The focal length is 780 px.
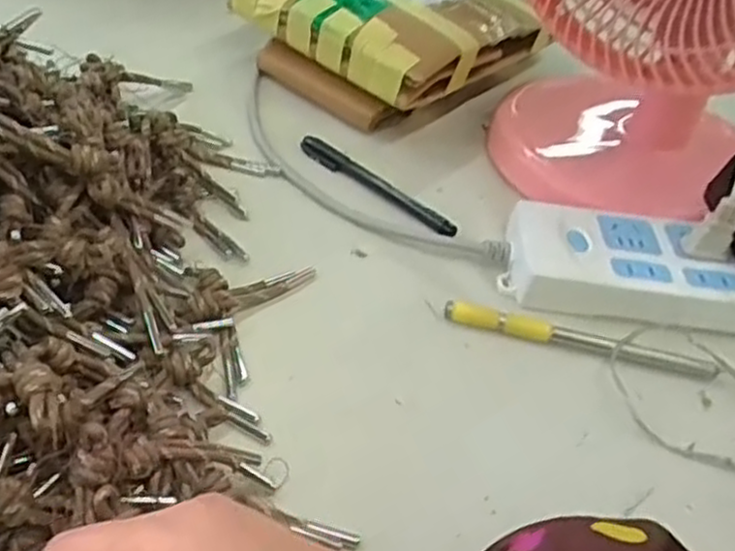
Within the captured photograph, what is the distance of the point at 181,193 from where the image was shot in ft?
1.61

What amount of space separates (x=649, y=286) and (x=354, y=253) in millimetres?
172

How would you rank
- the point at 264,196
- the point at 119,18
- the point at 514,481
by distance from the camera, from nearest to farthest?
1. the point at 514,481
2. the point at 264,196
3. the point at 119,18

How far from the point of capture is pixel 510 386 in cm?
44.4

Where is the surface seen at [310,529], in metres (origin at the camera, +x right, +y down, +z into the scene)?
(-0.026, 0.113, 0.350)

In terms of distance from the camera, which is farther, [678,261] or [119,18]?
[119,18]

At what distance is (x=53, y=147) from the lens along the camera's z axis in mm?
383

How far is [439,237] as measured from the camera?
0.52 meters

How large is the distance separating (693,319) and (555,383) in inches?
3.82

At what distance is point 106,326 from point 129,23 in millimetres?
491

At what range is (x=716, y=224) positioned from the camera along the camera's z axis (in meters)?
0.50

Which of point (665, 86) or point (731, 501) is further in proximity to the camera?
point (665, 86)

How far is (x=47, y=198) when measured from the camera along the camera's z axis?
39.8 cm

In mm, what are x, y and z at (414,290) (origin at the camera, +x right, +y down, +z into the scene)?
(28, 9, 483)

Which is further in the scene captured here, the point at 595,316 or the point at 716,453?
the point at 595,316

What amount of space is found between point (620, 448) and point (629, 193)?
27.5 centimetres

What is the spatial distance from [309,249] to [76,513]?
238 mm

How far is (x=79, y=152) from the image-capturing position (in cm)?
38.8

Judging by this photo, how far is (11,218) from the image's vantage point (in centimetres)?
37.0

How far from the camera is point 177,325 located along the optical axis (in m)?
0.41

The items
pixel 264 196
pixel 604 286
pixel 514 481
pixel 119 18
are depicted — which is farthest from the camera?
pixel 119 18

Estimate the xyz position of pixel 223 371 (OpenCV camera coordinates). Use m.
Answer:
(-0.077, 0.051, 0.410)

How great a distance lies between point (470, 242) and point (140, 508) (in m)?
0.28
